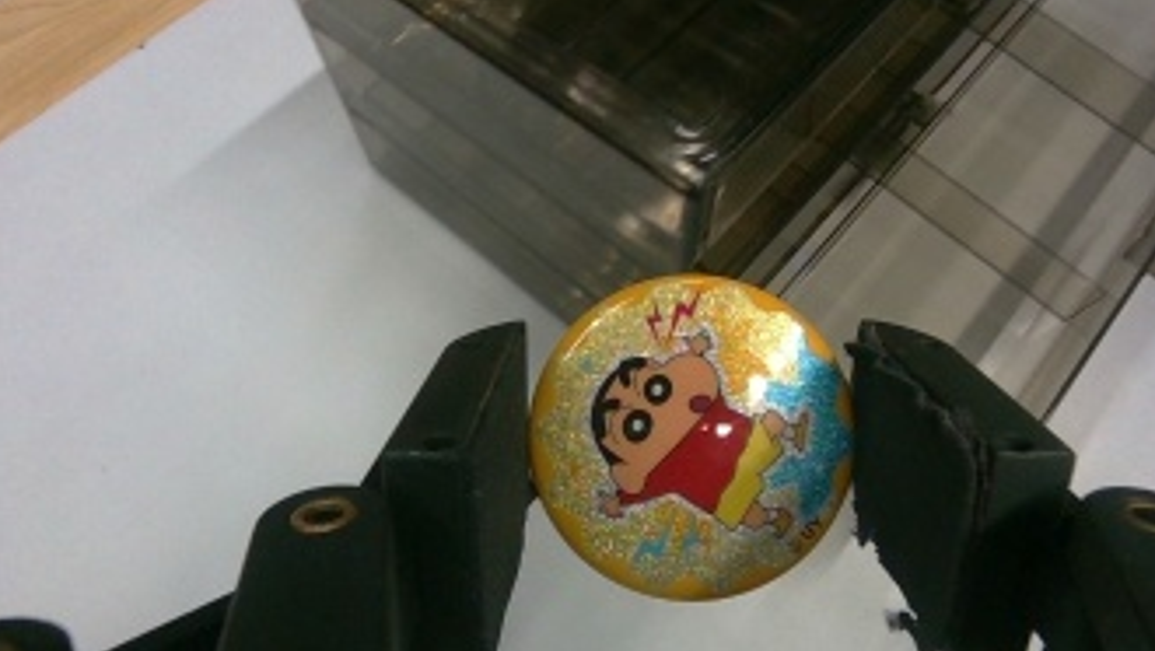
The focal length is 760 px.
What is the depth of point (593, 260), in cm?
19.2
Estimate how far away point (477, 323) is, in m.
0.24
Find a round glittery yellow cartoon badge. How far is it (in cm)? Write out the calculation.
Location: (694, 400)
Opposite edges: (689, 278), (689, 596)
Apparent span = 596 - 278 = 318 px
True span ≈ 3.7 cm
Depth = focal length · true span / apparent span = 760 · 3.7 / 318 = 8.8 cm
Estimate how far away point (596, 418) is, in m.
0.09
